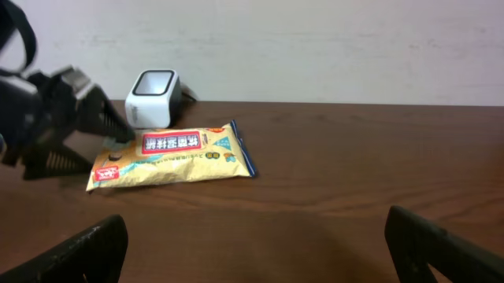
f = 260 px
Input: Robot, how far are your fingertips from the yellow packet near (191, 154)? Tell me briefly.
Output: Distance from the claw tips to the yellow packet near (191, 154) is estimated at 11.2 inches.
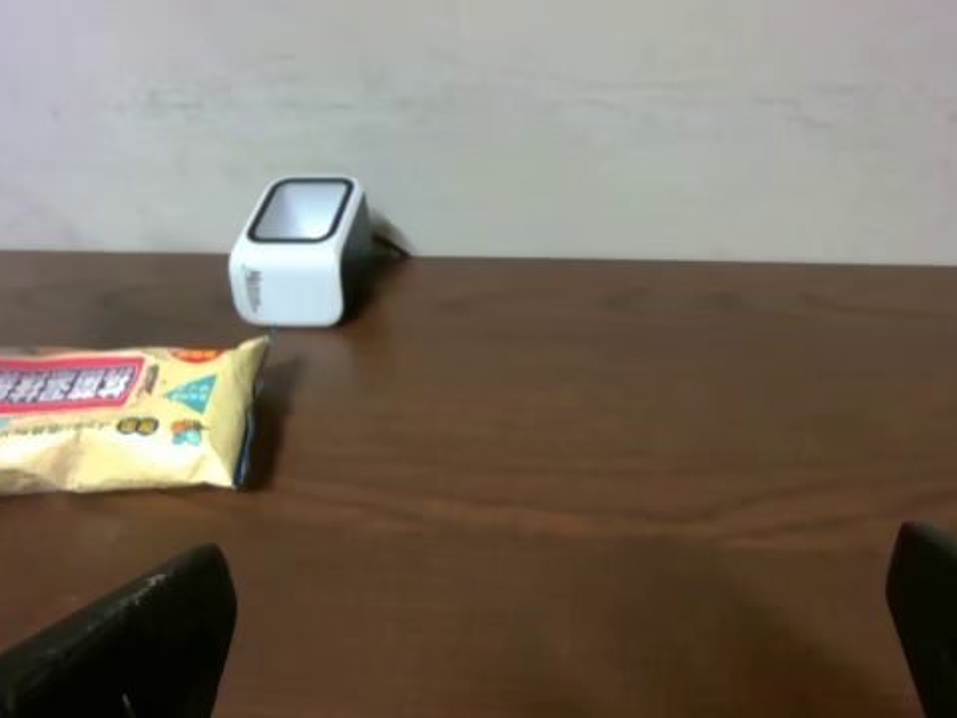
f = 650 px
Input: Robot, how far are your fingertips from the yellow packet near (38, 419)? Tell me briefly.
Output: Distance from the claw tips to the yellow packet near (38, 419) is estimated at 14.2 inches.
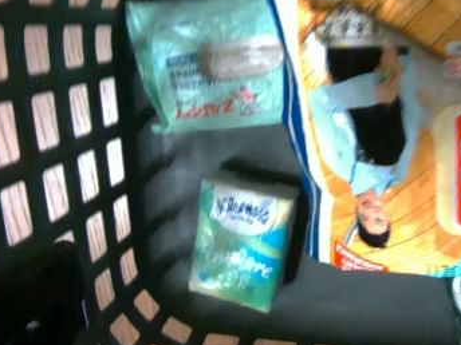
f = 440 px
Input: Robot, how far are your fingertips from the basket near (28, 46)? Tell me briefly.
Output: Distance from the claw tips to the basket near (28, 46) is estimated at 6.3 inches.
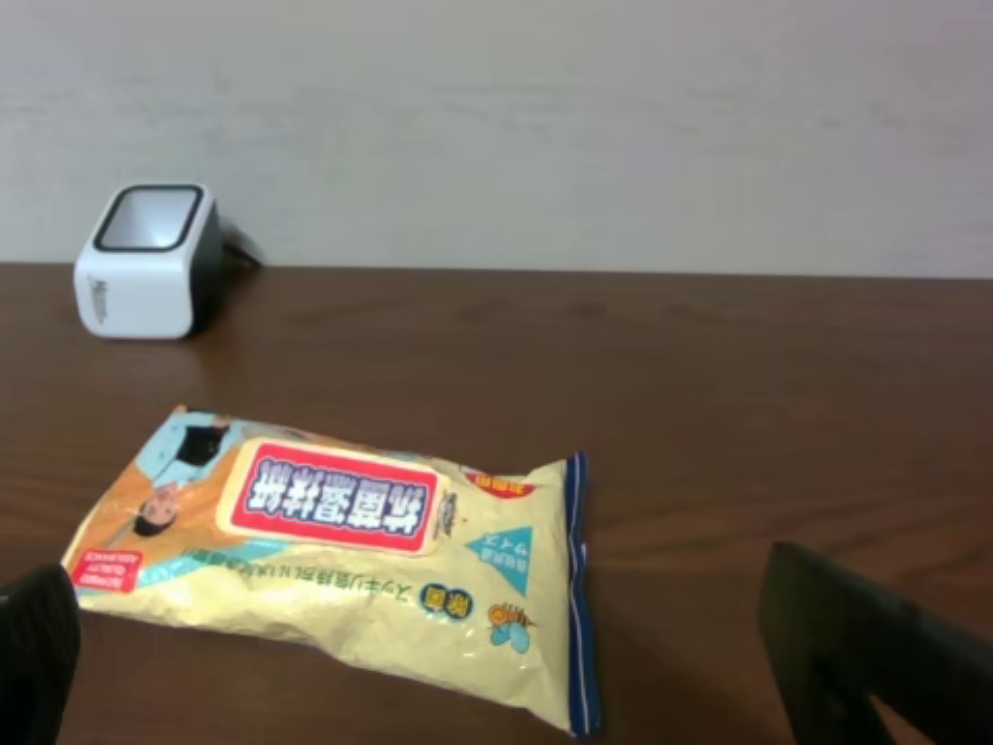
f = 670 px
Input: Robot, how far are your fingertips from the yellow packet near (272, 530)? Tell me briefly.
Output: Distance from the claw tips to the yellow packet near (272, 530) is estimated at 7.3 inches.
